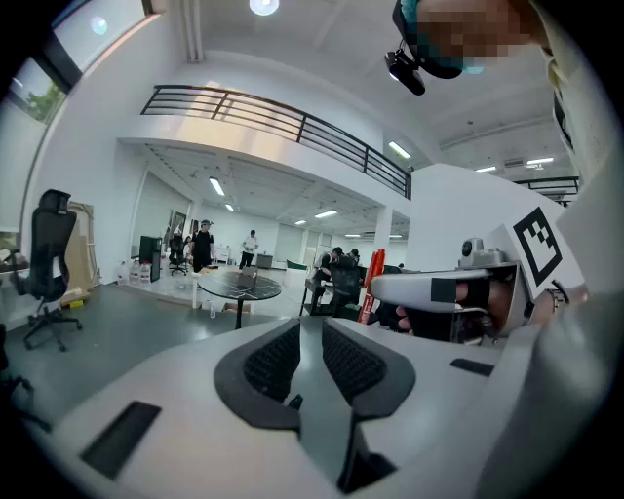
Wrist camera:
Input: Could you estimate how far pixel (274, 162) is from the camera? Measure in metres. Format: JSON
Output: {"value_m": 2.24}
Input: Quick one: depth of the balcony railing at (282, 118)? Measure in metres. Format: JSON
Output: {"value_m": 2.37}
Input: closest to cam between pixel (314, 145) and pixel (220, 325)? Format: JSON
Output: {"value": "pixel (220, 325)"}
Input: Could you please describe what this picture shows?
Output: A fisheye view over a dark two-jawed gripper shows a bright, high-ceilinged room with a railed upper level, a round table, office chairs and several people in the background.
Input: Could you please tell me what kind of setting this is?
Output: A large indoor workspace
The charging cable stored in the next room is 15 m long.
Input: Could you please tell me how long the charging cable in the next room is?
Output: The charging cable is 15 m long.
